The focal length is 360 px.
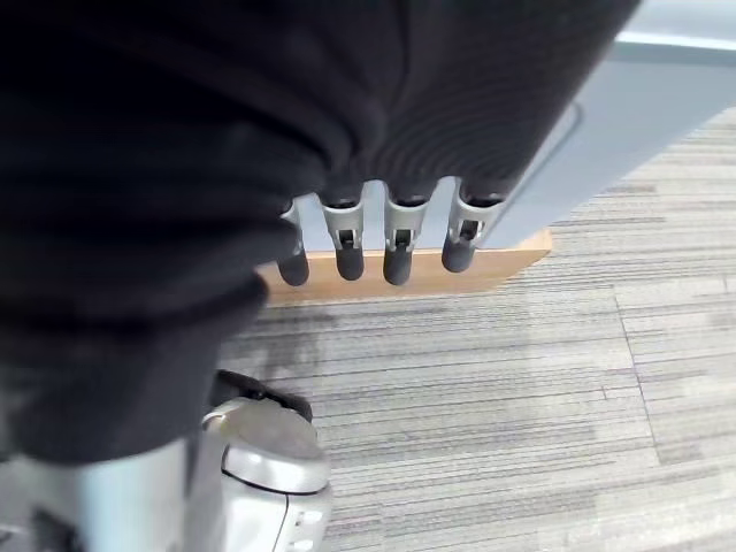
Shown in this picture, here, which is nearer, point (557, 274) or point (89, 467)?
point (89, 467)

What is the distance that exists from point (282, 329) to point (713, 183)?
0.811m

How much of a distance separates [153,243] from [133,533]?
0.105 m

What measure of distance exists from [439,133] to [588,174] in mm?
222

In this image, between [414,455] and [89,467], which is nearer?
[89,467]

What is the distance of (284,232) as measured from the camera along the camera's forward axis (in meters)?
0.072

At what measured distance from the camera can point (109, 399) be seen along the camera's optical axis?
8.4 centimetres

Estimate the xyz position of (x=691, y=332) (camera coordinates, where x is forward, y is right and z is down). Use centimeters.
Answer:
(59.6, 56.0, 6.7)

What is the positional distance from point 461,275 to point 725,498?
0.533 m

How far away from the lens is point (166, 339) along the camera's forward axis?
0.077 meters

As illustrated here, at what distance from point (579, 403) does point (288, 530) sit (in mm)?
515

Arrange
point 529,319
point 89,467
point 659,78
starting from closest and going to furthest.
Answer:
point 89,467
point 659,78
point 529,319

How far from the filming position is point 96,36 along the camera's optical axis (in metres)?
0.053

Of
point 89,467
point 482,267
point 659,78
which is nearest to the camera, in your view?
point 89,467

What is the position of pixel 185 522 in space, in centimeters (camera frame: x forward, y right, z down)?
(18.7, -8.3, 11.8)

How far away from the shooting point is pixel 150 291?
0.067 m

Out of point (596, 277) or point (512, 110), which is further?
point (596, 277)

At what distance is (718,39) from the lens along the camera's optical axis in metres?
0.137

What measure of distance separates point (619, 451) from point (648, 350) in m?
0.167

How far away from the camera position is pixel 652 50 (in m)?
0.141

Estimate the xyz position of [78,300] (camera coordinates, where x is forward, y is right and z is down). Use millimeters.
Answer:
(70, -51, 2)

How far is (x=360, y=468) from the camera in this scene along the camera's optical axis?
515 millimetres

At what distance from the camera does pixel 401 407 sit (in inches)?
21.22
